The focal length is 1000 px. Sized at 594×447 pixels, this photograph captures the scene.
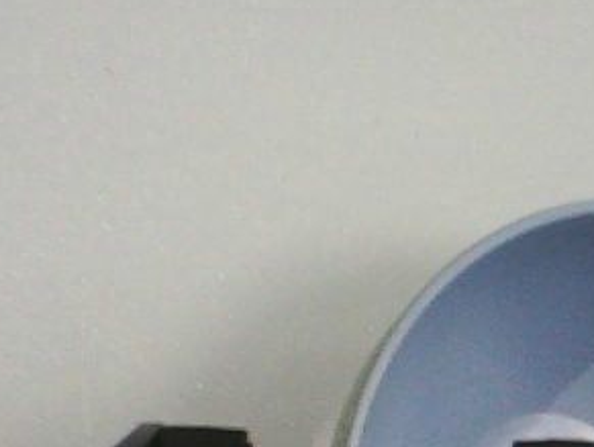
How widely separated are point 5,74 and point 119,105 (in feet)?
0.10

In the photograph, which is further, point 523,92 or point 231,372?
point 523,92

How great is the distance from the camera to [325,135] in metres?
0.29

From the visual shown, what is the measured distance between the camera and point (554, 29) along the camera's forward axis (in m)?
0.30

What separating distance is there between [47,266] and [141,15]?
0.08m

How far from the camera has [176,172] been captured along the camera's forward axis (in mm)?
281

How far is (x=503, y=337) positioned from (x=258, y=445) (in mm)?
71

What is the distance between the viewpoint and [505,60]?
0.969 feet

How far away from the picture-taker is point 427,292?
20.1 centimetres

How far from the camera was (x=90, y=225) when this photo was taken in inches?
10.87

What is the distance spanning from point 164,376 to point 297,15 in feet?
0.36

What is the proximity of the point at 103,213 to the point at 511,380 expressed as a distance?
11.8 centimetres

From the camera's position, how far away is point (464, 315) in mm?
225

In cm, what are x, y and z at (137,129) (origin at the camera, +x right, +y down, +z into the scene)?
(-4.4, -2.6, 28.4)

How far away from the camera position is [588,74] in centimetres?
29.6

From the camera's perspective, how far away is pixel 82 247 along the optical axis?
27.4 cm

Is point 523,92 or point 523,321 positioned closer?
point 523,321

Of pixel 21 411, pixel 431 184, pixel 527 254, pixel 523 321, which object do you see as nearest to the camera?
pixel 527 254

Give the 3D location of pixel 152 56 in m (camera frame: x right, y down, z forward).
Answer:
(-0.040, -0.047, 0.290)

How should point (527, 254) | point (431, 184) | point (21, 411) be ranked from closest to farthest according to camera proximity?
1. point (527, 254)
2. point (21, 411)
3. point (431, 184)

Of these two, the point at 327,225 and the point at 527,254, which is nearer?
the point at 527,254

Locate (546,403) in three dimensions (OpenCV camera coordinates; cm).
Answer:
(6.3, 4.5, 24.7)

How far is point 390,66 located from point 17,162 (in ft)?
0.35
